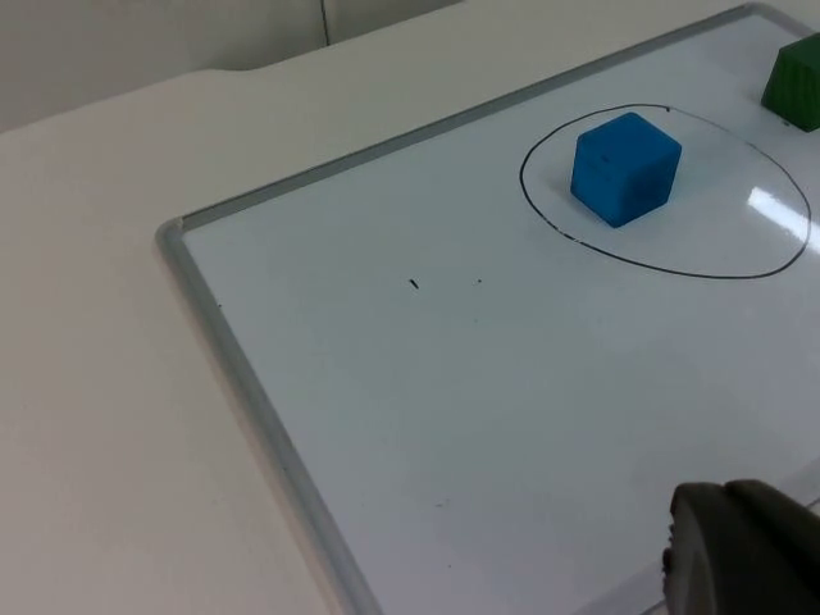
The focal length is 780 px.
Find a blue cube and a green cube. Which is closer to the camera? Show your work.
Blue cube: pixel (628, 159), depth ~ 51.8 cm
Green cube: pixel (792, 90), depth ~ 60.6 cm
Depths: 51.8 < 60.6
Closer to the camera: blue cube
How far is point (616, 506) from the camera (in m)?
0.41
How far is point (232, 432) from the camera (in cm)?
45.8
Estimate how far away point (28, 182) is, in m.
0.62
